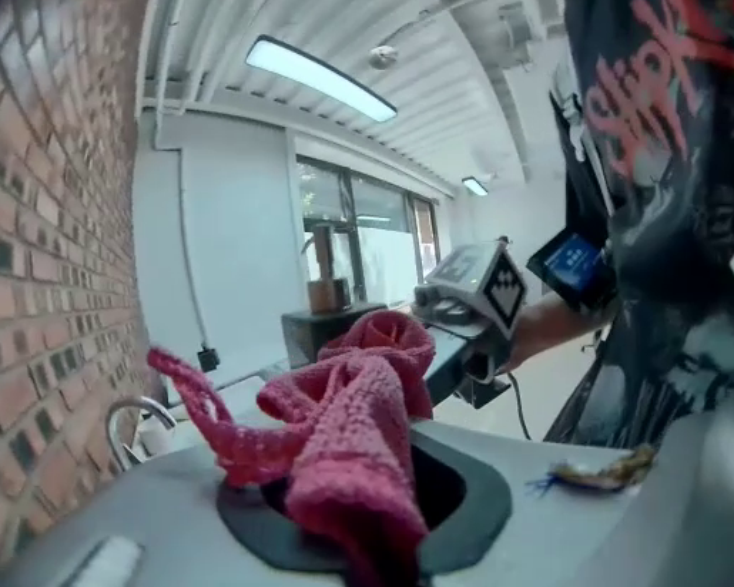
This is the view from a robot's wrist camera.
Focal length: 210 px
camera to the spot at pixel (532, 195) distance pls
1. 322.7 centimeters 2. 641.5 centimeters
1. 322.7 centimeters
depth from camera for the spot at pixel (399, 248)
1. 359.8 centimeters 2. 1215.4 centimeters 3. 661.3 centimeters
1. 359.8 centimeters
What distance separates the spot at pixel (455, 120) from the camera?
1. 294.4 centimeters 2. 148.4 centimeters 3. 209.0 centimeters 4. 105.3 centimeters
3. 209.0 centimeters
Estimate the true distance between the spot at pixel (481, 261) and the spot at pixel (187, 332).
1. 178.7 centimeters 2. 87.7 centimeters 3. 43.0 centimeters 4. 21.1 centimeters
1. 178.7 centimeters
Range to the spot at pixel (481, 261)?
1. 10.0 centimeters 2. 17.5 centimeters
2. 17.5 centimeters
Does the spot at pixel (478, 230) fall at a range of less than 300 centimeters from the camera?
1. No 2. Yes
1. No
